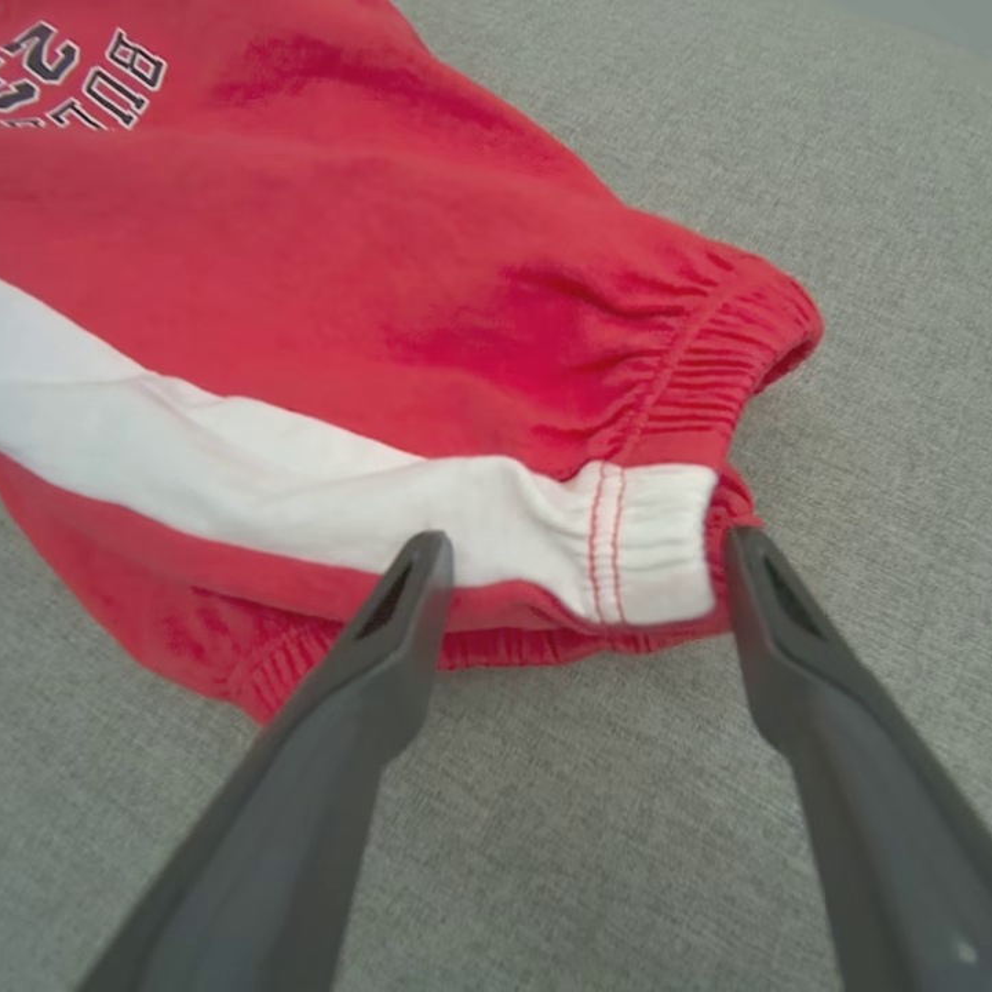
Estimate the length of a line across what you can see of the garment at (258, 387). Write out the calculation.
Physical span ~ 16.8 cm
Endpoints: (100, 620), (468, 82)
Apparent span = sqrt((468 - 100)**2 + (620 - 82)**2) = 652 px
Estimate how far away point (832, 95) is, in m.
0.242
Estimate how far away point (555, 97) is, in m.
0.232
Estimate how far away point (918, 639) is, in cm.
15.5
